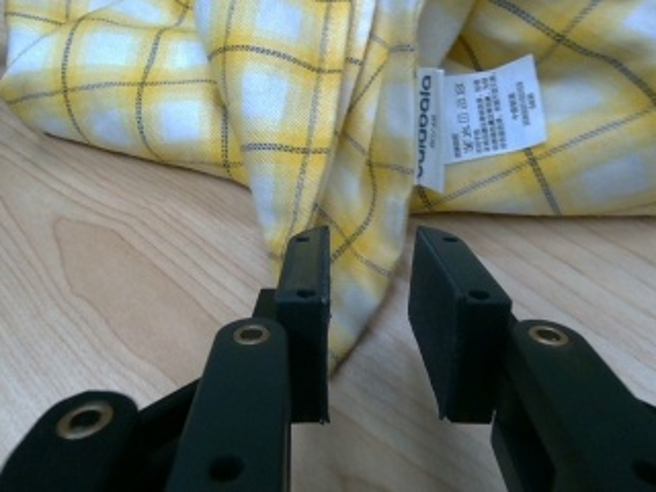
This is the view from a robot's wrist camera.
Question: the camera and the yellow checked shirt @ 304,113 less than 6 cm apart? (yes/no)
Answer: No.

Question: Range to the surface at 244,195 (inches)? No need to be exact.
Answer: Approximately 6 in.

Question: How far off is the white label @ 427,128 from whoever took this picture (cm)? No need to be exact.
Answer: Approximately 13 cm.

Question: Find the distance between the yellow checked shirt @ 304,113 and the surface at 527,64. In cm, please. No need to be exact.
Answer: Approximately 6 cm.

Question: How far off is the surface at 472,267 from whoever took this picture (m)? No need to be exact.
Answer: Approximately 0.08 m.

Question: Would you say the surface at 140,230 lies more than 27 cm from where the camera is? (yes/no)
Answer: No.

